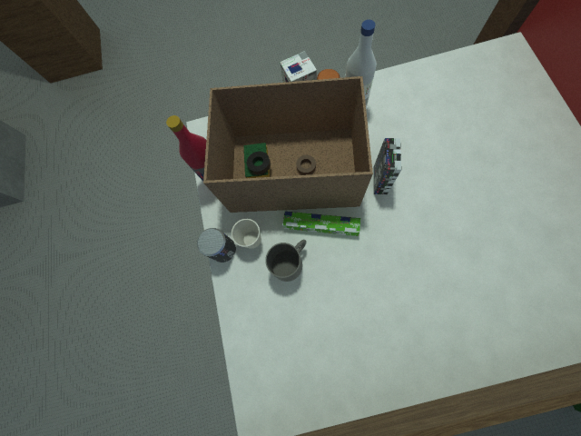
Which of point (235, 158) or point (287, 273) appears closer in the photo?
point (287, 273)

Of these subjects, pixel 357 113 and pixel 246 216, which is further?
pixel 246 216

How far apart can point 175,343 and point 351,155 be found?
3.868 ft

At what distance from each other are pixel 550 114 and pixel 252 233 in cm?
94.9

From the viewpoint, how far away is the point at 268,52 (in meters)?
1.879

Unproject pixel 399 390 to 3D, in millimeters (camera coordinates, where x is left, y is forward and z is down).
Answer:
(-263, 730, 414)

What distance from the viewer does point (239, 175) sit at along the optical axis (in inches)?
36.64

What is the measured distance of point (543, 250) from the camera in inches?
31.22

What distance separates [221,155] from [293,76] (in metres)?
0.276

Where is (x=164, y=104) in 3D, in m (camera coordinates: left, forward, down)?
(0.760, 1.834, -0.689)

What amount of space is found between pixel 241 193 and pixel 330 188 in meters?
0.223

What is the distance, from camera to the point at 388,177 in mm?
765

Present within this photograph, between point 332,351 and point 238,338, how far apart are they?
0.809 feet

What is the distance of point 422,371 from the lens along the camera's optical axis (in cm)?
73.7

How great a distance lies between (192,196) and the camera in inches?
64.53

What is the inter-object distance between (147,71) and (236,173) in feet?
4.801

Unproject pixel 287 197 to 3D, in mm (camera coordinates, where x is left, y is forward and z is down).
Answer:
(8, 790, -53)

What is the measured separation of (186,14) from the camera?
6.673 feet

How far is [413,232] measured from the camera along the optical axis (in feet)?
2.743

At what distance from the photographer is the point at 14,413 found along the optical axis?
139.9cm

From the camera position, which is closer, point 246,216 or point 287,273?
point 287,273
